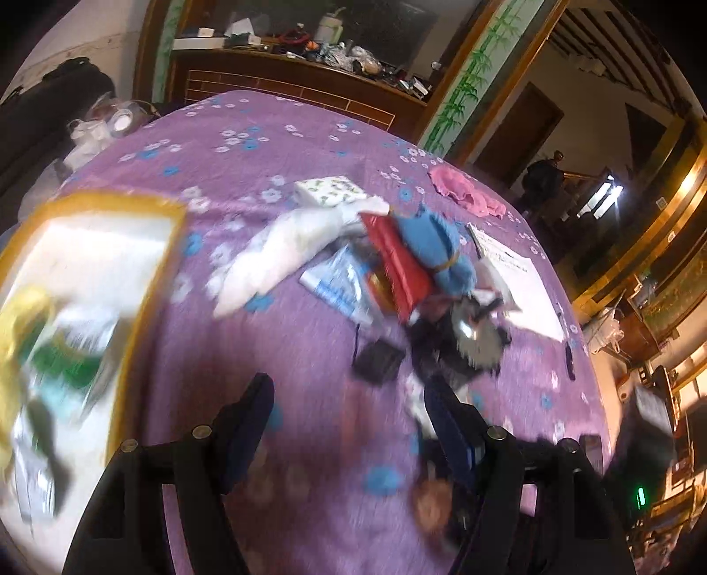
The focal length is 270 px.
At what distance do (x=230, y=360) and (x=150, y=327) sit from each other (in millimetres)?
57

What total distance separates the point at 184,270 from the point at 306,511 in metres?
0.192

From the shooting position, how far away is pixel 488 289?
24.8cm

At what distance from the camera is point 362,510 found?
13.4cm

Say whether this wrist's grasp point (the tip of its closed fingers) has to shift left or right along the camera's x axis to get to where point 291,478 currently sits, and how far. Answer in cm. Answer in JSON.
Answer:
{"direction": "left", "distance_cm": 3.4}

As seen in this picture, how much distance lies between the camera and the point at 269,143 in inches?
13.80

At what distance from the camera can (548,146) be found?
3.023 metres

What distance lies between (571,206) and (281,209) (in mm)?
3865

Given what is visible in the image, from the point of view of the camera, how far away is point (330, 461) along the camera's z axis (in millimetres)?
148

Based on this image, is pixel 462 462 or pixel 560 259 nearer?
pixel 462 462

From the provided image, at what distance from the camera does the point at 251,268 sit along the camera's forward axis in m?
0.179

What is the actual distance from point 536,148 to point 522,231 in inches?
177.72

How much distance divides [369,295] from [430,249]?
59 millimetres

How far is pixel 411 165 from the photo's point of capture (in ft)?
1.652

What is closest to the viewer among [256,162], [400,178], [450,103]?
[256,162]

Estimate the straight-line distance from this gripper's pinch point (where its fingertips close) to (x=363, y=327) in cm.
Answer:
9.1

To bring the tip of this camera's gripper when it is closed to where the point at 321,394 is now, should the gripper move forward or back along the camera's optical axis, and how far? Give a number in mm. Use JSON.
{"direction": "forward", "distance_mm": 43}

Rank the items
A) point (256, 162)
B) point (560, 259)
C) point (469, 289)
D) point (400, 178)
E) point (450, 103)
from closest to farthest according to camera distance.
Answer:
1. point (469, 289)
2. point (256, 162)
3. point (400, 178)
4. point (450, 103)
5. point (560, 259)

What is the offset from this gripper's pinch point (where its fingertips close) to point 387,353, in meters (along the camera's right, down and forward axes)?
(0.028, 0.000, 0.060)

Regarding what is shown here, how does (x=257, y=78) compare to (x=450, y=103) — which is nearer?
(x=257, y=78)

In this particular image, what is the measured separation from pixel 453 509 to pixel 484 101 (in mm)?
1447

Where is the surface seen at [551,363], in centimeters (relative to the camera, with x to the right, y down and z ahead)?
(28.4, 8.2, 29.7)

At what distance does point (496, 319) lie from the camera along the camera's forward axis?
11.65 inches

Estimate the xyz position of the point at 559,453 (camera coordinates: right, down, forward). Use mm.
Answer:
(69, 49, 59)

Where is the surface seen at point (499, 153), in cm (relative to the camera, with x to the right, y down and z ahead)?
(247.2, -249.2, 346.7)

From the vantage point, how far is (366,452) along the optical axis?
6.29 inches

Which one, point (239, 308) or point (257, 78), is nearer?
point (239, 308)
